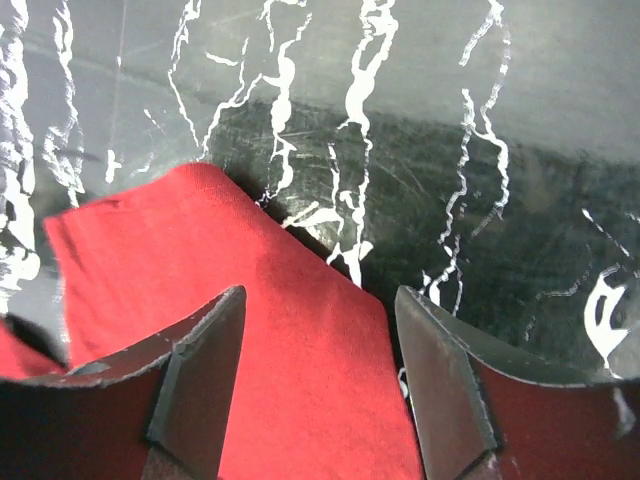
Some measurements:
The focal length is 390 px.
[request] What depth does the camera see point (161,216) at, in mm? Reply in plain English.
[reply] The depth of point (161,216) is 193 millimeters.
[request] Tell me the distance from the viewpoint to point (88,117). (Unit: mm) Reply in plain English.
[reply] In camera coordinates, point (88,117) has a depth of 204 millimeters.
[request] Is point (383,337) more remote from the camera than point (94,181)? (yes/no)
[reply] No.
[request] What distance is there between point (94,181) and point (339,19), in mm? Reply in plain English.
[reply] From point (94,181) to point (339,19) it is 152 millimeters.
